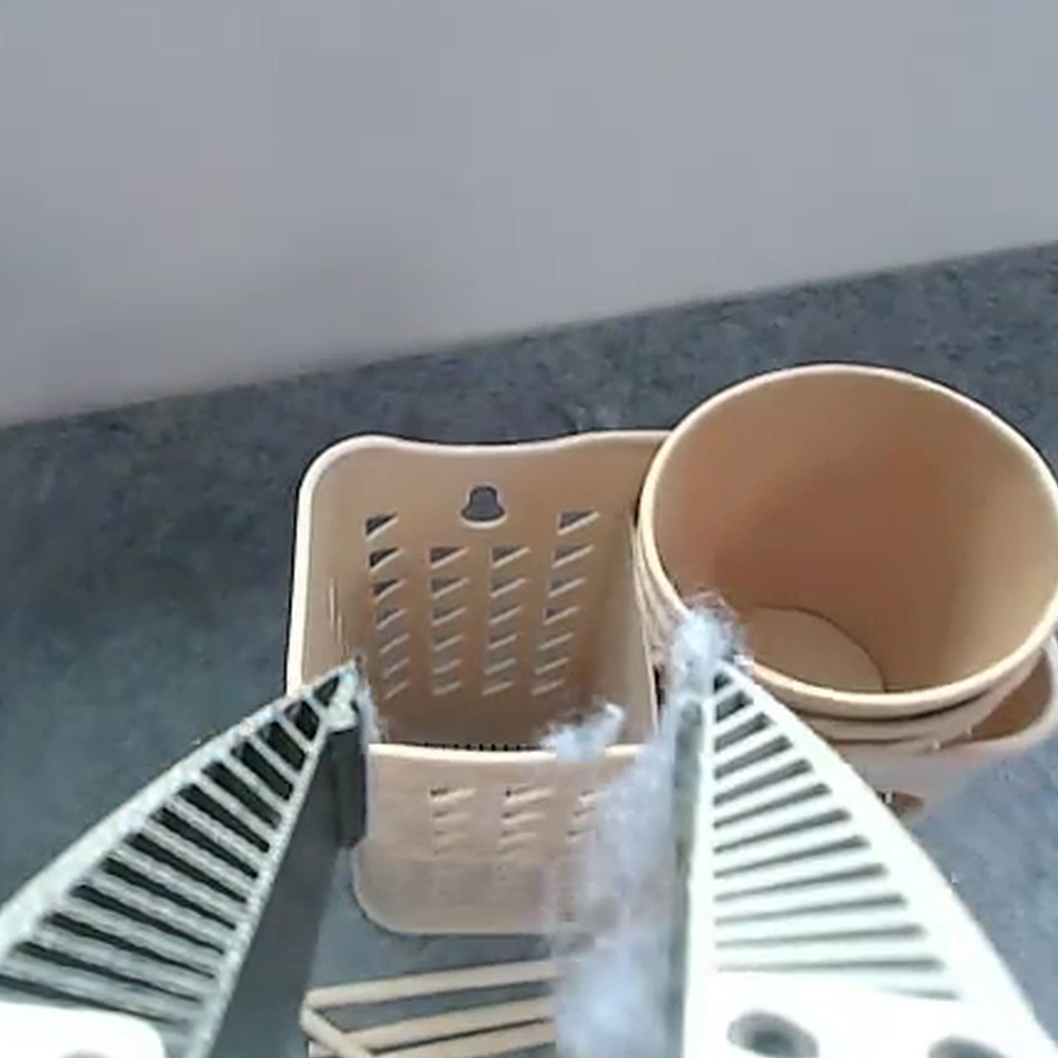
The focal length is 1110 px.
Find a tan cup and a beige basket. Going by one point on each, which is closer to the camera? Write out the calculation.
Tan cup: at (883, 532), depth ≈ 25.5 cm
Beige basket: at (473, 569), depth ≈ 28.7 cm
Comparison: 25.5 < 28.7
Closer: tan cup
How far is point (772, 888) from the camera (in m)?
0.09
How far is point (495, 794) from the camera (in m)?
0.23
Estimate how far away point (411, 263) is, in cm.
43.1
